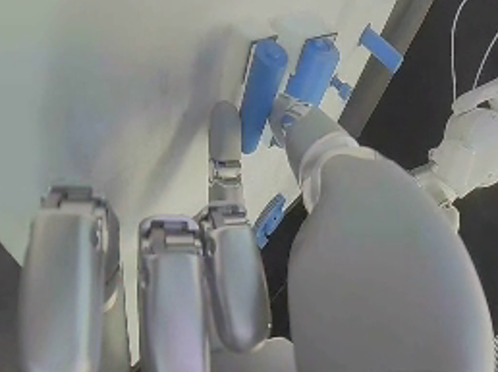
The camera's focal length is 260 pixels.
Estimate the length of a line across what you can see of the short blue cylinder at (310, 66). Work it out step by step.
Actual span ≈ 1.9 cm
Opposite edges: (298, 62), (331, 75)
Span in the image = √((331 - 298)² + (75 - 62)²) = 35 px
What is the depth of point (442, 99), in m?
0.608
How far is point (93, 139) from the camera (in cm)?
8.1
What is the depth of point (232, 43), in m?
0.110
